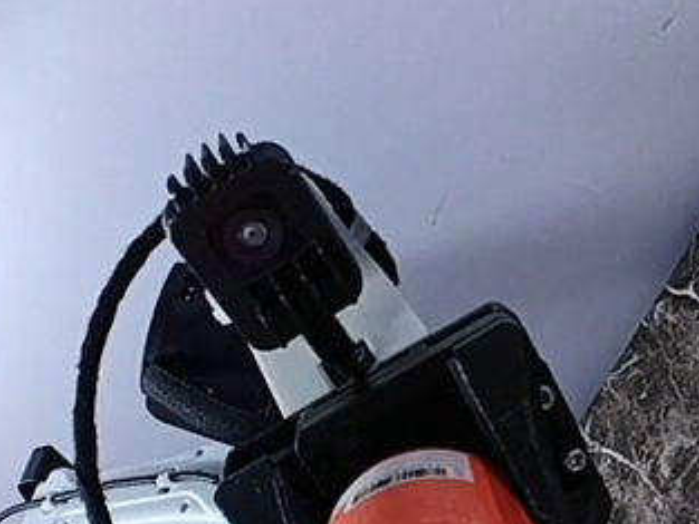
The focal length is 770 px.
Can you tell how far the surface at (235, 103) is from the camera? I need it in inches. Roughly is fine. 26 in
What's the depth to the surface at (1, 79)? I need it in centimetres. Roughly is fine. 63 cm
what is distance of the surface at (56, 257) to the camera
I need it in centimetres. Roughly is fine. 67 cm
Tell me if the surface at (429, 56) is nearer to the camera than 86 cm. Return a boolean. True
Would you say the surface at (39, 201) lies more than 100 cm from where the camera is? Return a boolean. False
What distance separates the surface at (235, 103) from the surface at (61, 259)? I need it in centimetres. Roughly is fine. 21 cm
